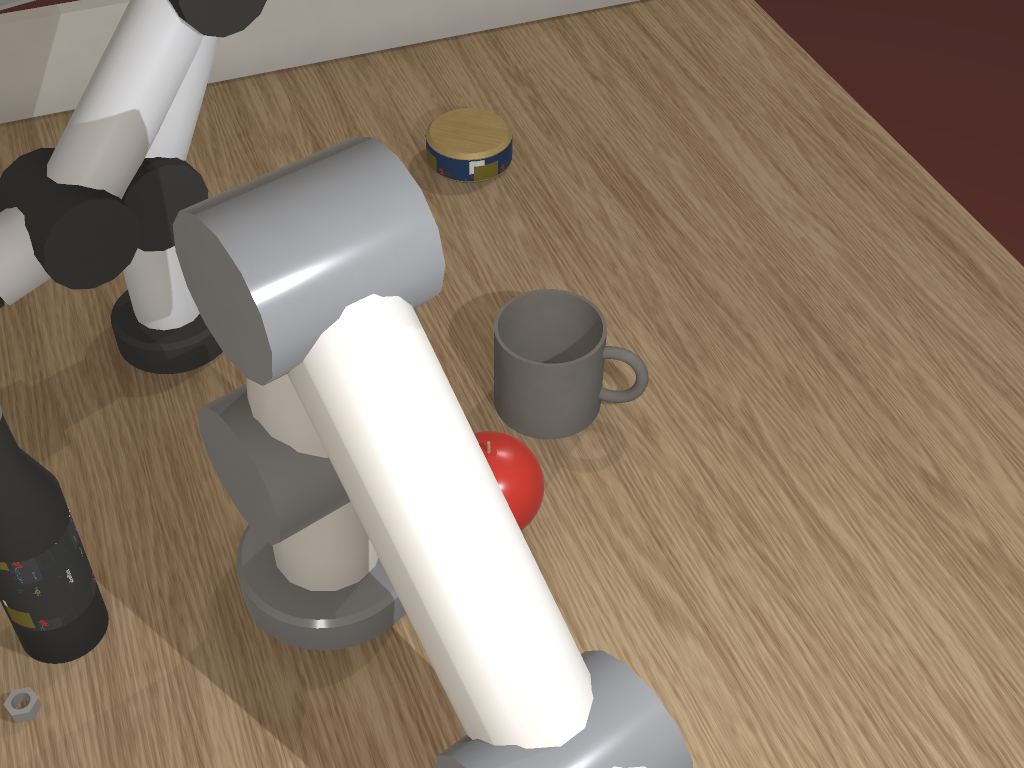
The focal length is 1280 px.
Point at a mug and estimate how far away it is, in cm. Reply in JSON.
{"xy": [559, 386], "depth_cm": 97.6}
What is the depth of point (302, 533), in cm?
82.8
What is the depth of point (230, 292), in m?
0.638
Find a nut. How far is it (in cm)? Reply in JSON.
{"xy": [19, 698], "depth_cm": 84.8}
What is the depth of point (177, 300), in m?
1.036
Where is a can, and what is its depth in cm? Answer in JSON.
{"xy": [469, 145], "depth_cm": 123.6}
